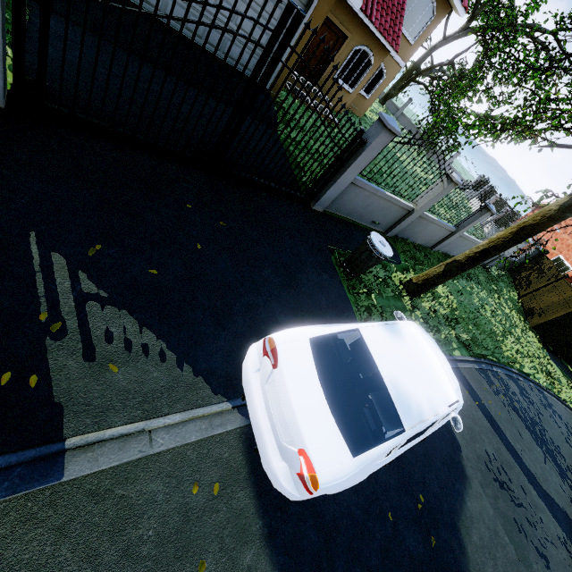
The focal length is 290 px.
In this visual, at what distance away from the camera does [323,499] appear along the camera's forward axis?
11.2ft

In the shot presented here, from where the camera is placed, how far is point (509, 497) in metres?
5.77

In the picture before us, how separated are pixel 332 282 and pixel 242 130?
14.4 ft

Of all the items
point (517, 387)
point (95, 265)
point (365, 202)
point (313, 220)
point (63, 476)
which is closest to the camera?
point (63, 476)

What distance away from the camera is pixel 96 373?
2.72 meters

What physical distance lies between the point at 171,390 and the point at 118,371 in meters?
0.56

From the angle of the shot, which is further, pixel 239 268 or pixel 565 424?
pixel 565 424

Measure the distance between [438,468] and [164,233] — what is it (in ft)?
19.4

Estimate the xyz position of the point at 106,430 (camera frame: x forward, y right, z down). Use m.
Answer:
(2.58, -1.62, 1.30)

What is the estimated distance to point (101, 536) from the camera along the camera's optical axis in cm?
221

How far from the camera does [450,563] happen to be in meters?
4.02

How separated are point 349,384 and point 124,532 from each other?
93.8 inches

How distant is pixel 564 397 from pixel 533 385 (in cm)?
287

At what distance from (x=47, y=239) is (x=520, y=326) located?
1836cm

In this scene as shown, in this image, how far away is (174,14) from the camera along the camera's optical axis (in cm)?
664

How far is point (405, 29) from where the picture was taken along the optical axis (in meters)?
14.1

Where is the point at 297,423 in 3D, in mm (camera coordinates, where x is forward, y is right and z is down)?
(2604, 102, 1249)

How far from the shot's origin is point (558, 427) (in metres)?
9.78

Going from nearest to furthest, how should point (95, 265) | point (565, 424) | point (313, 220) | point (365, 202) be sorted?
point (95, 265), point (313, 220), point (365, 202), point (565, 424)

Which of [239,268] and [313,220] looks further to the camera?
[313,220]

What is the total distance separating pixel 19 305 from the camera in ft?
8.58

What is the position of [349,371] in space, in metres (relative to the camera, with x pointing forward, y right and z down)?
(3.29, 0.74, 0.98)

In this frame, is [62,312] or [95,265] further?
[95,265]
